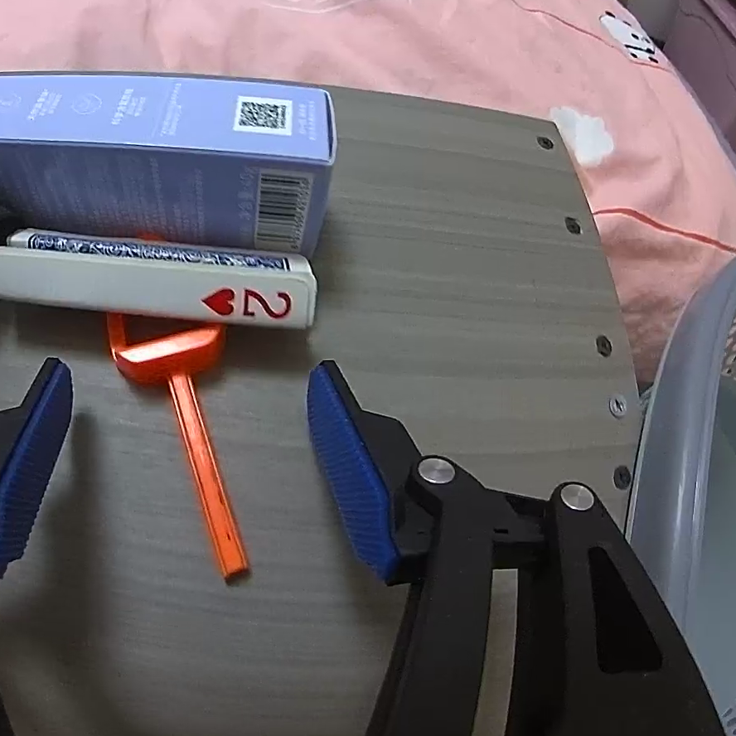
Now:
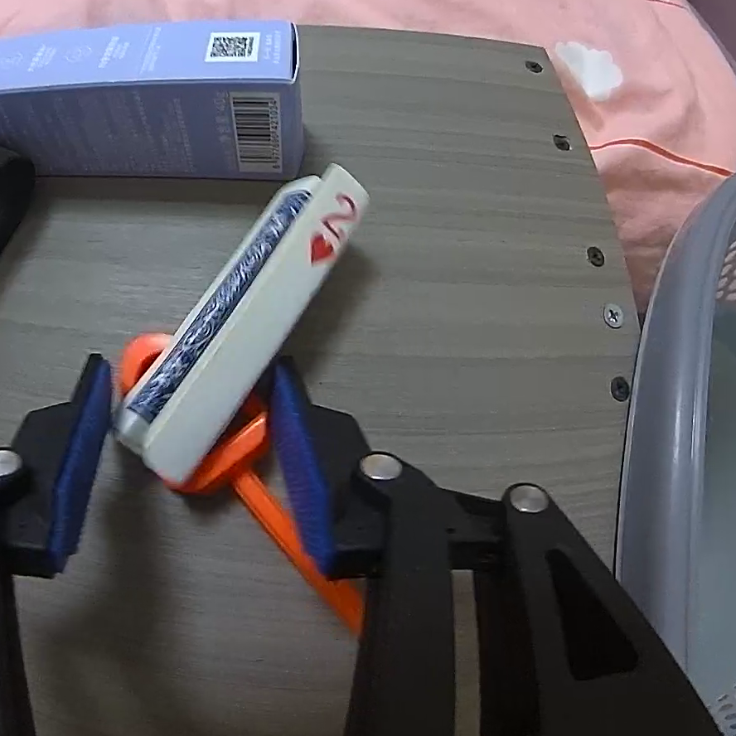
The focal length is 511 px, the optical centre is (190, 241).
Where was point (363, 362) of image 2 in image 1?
hidden
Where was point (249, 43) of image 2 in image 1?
[281, 113]
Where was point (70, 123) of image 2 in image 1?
[71, 183]
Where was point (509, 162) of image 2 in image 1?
[523, 247]
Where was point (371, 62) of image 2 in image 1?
[387, 131]
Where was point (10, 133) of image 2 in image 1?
[1, 186]
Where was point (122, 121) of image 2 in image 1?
[132, 186]
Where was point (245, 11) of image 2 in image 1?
[240, 55]
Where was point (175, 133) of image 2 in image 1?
[189, 204]
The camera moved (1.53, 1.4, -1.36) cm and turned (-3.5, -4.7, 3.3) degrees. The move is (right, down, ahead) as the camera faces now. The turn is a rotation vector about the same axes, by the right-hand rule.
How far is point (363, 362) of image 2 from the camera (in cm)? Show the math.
Match in image 1: hidden, so can't triangulate
Depth: about 13.0 cm
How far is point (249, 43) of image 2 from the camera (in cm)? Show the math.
Match in image 1: (281, 113)
Lens distortion: too large to triangulate
Depth: about 14.1 cm
